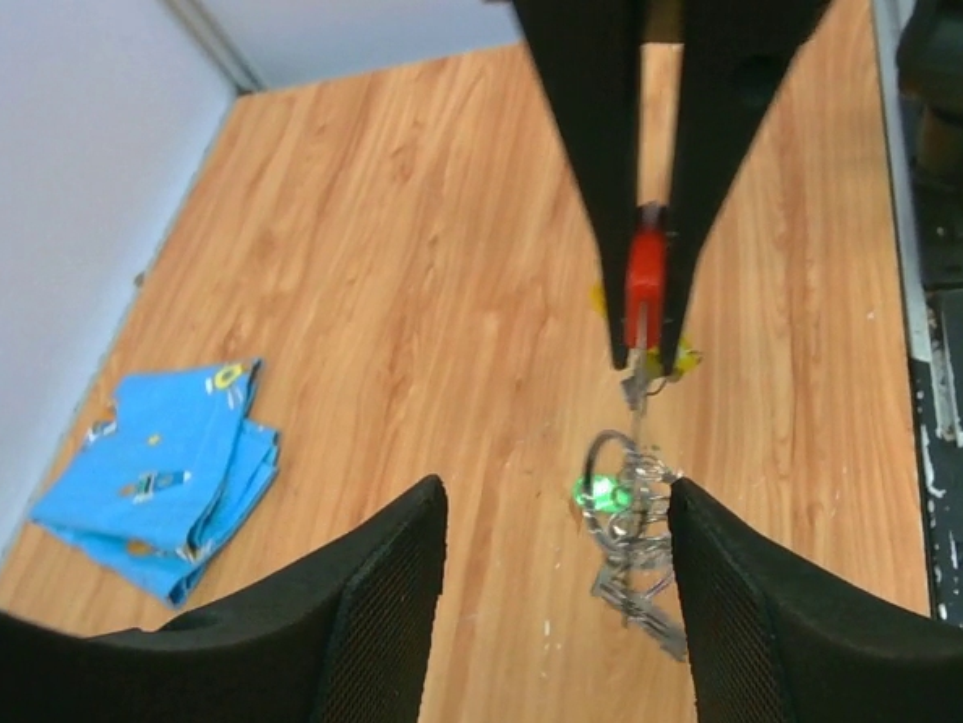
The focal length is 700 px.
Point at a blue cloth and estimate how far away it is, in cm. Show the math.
Pixel: (154, 495)
Edges: (103, 565), (245, 361)
Span in the image = √((245 - 103)² + (565 - 361)²) = 249 px
Physical span ≈ 19.2 cm
Distance = focal length × physical span / span in the image = 700 × 19.2 / 249 = 54.0 cm
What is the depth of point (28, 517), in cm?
61.6
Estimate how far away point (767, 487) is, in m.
0.424
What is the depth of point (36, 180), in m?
0.649
